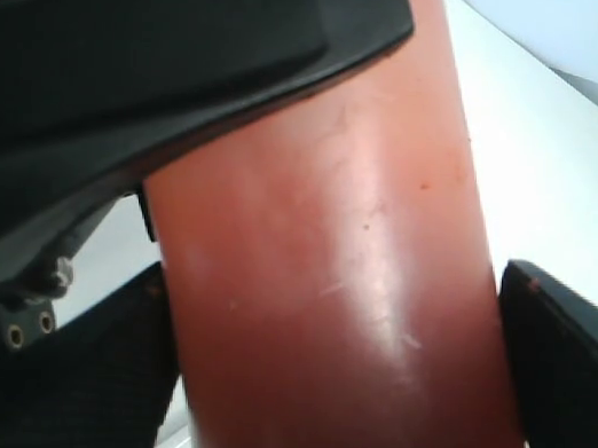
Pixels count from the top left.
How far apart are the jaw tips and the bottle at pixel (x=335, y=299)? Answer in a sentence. The Euclidean distance from the gripper fingertips to the bottle at pixel (x=335, y=299) is 0.037 m.
